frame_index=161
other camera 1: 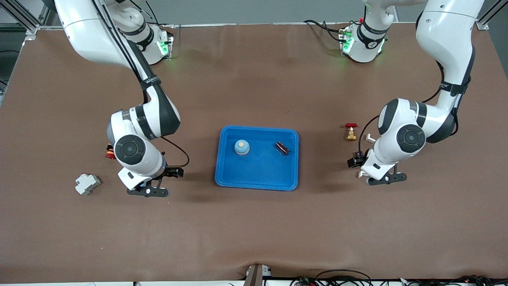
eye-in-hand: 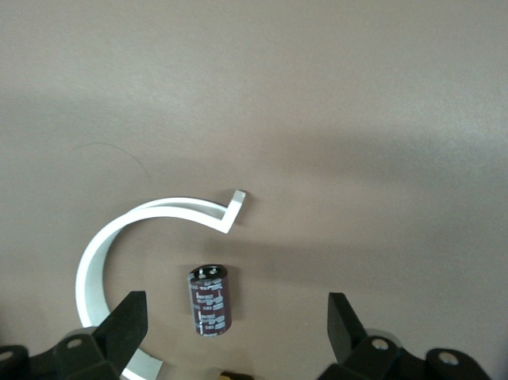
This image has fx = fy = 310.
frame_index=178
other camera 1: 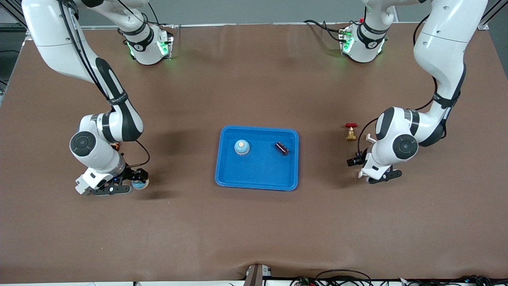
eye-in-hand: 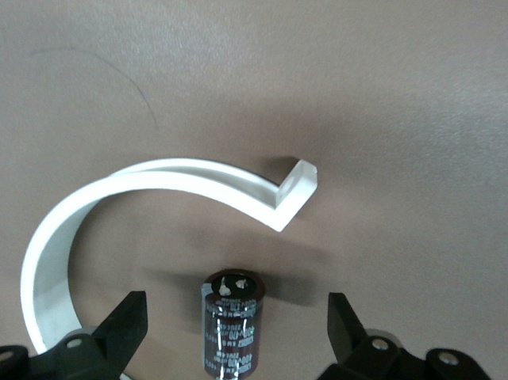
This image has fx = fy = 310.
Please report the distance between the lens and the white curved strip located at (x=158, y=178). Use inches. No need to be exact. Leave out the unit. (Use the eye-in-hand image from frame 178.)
5
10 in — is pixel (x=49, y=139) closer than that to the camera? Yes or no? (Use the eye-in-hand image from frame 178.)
yes
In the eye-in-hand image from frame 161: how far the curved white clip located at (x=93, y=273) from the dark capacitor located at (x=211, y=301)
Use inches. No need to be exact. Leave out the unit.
4
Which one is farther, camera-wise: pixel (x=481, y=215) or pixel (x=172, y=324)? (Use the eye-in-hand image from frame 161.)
pixel (x=172, y=324)
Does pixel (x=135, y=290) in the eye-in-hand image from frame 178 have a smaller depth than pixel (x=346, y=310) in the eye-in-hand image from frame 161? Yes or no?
no
